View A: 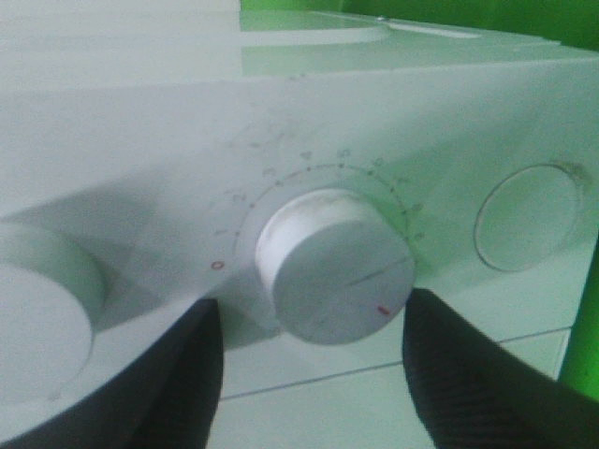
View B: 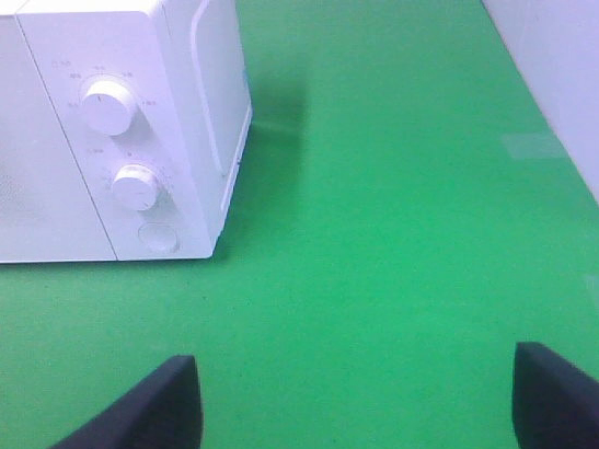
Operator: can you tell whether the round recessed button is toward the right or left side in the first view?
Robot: right
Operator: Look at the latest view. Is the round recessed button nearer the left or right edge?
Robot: left
